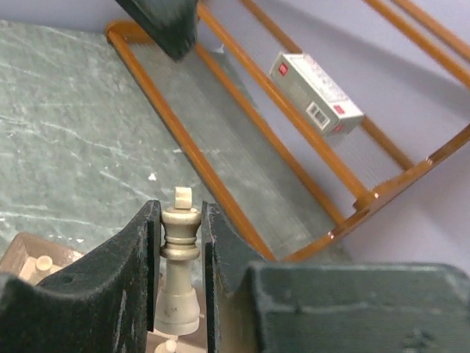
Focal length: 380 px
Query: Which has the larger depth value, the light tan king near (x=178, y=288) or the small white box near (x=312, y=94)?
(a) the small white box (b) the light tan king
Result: a
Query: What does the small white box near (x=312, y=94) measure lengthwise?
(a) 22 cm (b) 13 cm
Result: b
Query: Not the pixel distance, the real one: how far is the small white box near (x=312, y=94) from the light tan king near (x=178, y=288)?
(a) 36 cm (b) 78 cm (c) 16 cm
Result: a
